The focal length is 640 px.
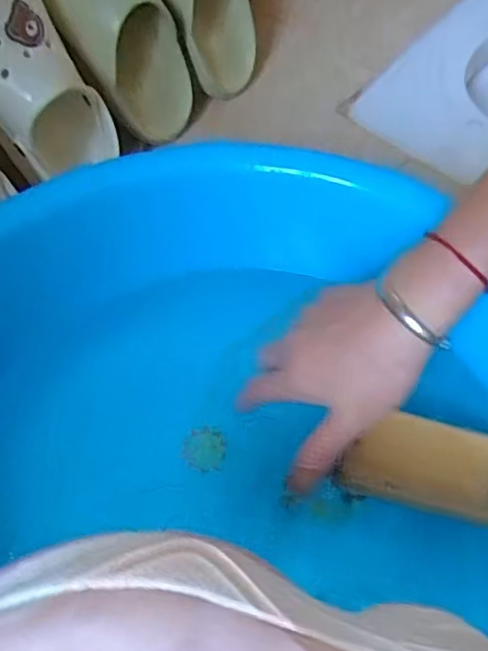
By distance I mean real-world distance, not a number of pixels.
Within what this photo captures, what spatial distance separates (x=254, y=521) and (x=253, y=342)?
0.463 ft

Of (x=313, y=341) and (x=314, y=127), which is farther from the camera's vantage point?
(x=314, y=127)

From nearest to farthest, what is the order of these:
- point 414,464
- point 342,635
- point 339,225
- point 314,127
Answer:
point 342,635 < point 414,464 < point 339,225 < point 314,127

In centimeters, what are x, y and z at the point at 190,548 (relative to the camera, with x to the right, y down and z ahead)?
(-2.1, 8.8, 25.3)

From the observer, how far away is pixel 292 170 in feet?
1.492

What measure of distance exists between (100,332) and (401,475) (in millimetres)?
254

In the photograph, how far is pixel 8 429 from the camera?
1.576ft

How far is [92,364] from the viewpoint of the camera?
0.509 meters

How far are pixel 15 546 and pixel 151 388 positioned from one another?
14.8cm

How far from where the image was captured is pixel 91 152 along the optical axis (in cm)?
62.2

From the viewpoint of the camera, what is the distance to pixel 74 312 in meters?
0.502

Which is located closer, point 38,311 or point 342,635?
point 342,635

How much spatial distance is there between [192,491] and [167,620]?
272mm

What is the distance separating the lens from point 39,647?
0.725 ft

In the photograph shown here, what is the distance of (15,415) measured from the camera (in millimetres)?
485

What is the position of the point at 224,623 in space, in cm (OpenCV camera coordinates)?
(-0.7, 10.9, 23.4)

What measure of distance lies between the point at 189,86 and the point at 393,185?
325 millimetres

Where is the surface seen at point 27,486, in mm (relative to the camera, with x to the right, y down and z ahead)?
(-157, 117, 473)

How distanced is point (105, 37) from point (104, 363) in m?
0.315

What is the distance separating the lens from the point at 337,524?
1.563 feet

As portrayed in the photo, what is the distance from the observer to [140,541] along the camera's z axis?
0.250 metres

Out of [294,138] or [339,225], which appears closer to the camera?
[339,225]

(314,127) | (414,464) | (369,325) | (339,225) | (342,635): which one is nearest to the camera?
(342,635)
